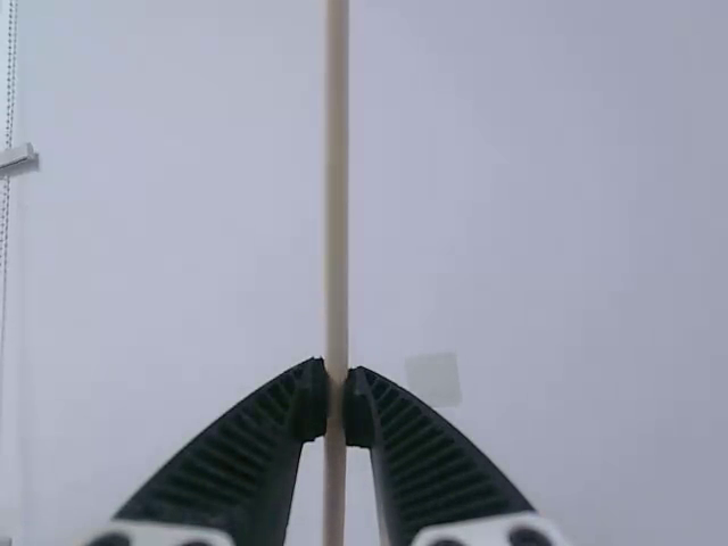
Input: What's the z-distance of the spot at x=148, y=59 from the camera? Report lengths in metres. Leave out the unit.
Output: 0.729
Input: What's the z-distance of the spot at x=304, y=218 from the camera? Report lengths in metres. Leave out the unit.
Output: 0.644
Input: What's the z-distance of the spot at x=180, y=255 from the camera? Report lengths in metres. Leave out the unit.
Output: 0.666
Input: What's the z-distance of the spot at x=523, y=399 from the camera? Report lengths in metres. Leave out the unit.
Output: 0.555
